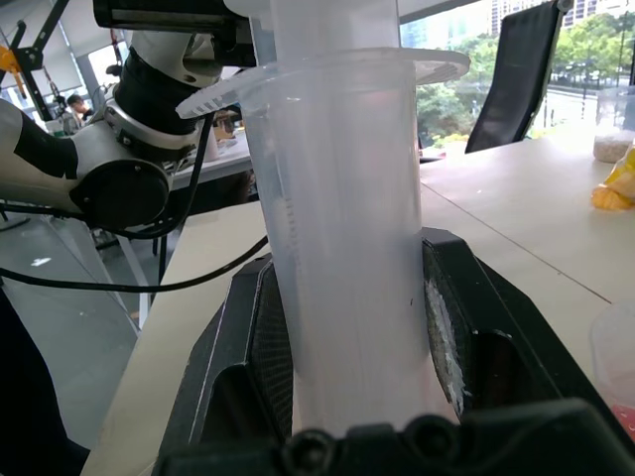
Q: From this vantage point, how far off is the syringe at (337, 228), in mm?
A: around 75 millimetres
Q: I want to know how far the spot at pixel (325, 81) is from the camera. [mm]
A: around 68 millimetres
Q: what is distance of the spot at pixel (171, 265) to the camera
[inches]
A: around 20.3 inches
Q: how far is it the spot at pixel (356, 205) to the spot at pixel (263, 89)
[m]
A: around 0.027 metres
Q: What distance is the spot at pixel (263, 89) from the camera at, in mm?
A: around 72 millimetres
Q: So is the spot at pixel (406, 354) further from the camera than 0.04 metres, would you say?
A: yes
